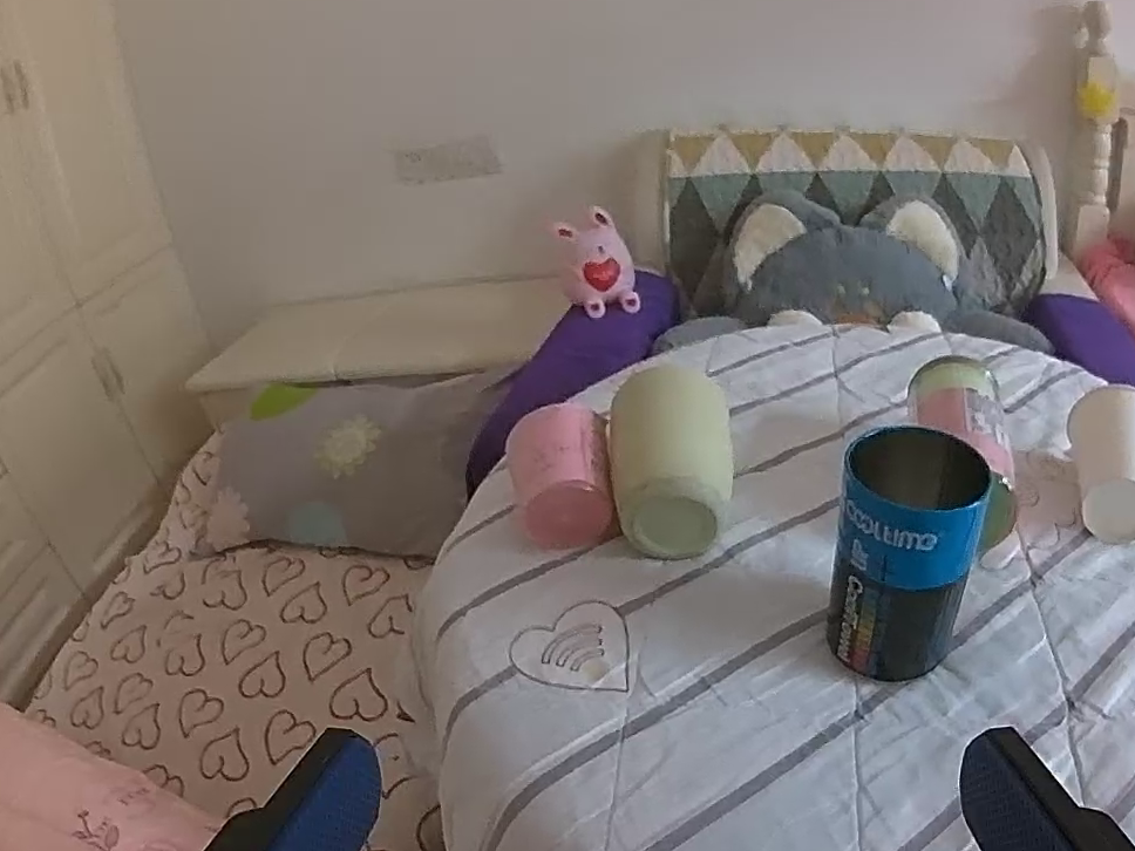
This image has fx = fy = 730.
Query: Rebuilding this photo as paper cutout layers, should the pink cup seen at 554,448 be placed behind the grey plush cat?
Result: No.
Query: If you pull the blue cup seen at 887,600 toward the centre of the photo, on which side of it are you, right or left?
Result: Left.
Query: Seen from the camera, does reaching the pink cup seen at 554,448 from its right put the hand between the grey plush cat and the pink cup seen at 554,448?
Result: Yes.
Query: Copying the photo's arrangement of the pink cup seen at 554,448 and the grey plush cat onto a shelf, which side would the grey plush cat occupy, left or right?
Result: Right.
Query: In a coordinate system for this image where y increases upward, would the grey plush cat get a higher y value than the pink cup seen at 554,448?
Result: Yes.
Query: Suppose both were swapped for identical balls at the same spots. Which ball would appear tinier, the pink cup seen at 554,448 or the grey plush cat?
Result: The grey plush cat.
